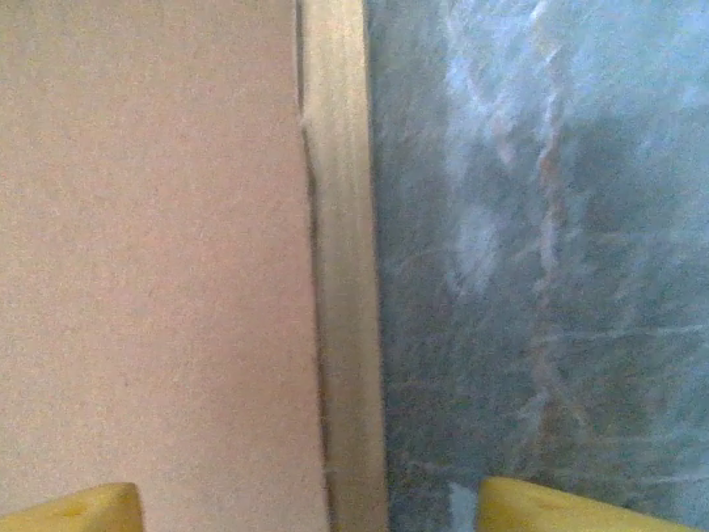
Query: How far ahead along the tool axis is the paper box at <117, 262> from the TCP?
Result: About 0.042 meters along the axis.
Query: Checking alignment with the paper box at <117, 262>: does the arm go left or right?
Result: That's left.
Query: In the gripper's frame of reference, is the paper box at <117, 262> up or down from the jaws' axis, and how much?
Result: You'd move 0.031 meters up.
